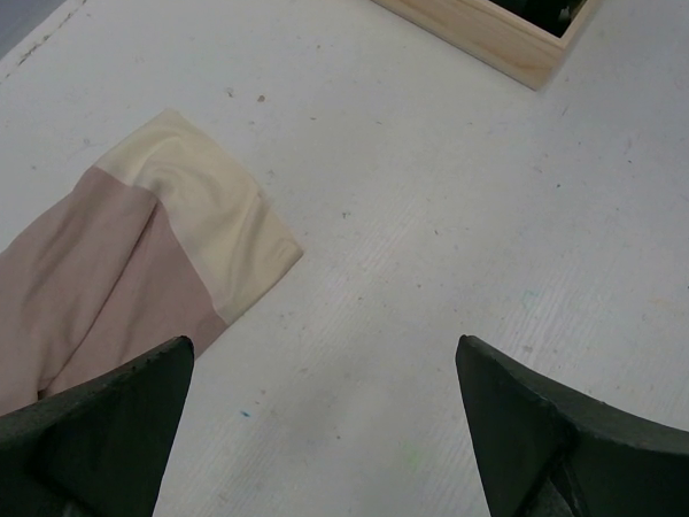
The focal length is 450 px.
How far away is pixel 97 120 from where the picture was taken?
0.369 metres

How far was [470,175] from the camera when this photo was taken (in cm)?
35.5

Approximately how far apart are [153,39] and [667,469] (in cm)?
45.5

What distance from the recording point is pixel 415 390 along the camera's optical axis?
0.302 m

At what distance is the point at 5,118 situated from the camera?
36.8 cm

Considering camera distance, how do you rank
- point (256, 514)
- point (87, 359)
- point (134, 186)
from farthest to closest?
point (134, 186) → point (87, 359) → point (256, 514)

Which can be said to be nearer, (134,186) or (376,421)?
(376,421)

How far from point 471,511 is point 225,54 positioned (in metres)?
0.401

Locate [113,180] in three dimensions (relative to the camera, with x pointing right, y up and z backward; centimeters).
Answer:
(-17.4, 5.8, -33.9)

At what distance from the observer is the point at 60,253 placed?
319 millimetres

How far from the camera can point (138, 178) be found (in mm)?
341

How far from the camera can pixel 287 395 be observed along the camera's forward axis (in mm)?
301

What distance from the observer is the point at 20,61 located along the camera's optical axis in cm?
38.6

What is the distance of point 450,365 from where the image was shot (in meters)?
0.308

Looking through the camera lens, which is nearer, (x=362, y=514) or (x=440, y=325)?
(x=362, y=514)

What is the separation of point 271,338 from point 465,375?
198 mm

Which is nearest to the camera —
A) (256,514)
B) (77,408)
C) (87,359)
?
(77,408)

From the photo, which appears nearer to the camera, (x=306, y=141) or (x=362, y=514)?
(x=362, y=514)

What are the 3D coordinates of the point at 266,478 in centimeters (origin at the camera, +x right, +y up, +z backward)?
(-5.0, -14.2, -28.4)

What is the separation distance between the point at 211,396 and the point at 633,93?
1.378 ft

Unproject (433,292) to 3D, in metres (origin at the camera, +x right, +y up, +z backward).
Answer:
(0.065, -0.025, -0.324)

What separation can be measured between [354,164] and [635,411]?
26.9 centimetres

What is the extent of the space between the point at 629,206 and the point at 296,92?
28.4 centimetres
